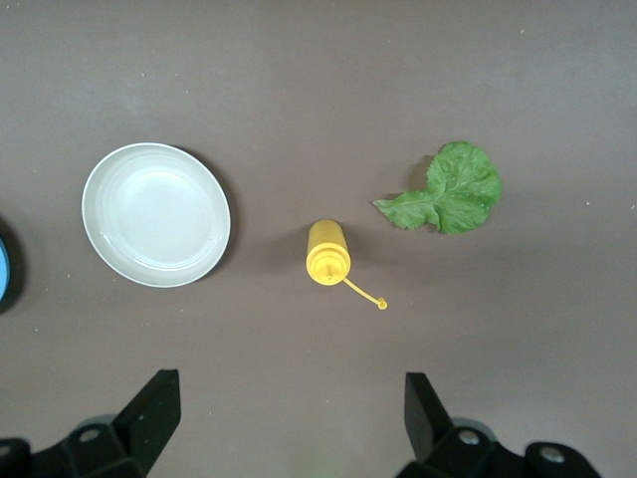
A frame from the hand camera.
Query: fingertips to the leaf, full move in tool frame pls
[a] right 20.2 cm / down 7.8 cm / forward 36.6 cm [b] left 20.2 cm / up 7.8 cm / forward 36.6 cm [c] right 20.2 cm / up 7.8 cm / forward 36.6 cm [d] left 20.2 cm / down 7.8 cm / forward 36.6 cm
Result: [c] right 20.2 cm / up 7.8 cm / forward 36.6 cm
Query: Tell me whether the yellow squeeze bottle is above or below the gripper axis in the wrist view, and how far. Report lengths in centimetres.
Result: up 0.9 cm
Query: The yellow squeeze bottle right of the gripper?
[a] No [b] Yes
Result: [b] Yes
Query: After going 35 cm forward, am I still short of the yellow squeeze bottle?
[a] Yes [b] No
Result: [b] No
